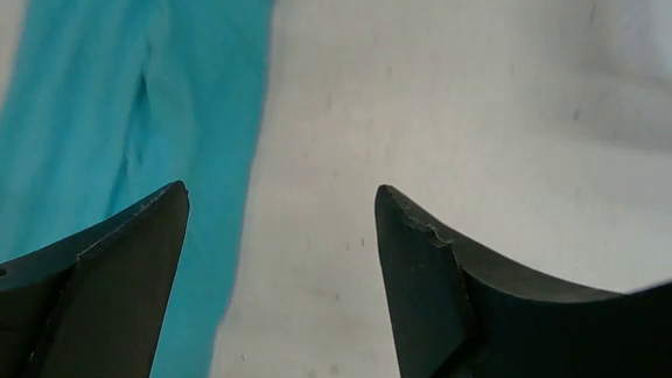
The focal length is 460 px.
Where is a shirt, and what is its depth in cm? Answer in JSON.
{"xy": [135, 34], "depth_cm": 31.6}
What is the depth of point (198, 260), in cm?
30.5
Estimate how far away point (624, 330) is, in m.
0.044
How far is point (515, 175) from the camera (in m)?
0.297
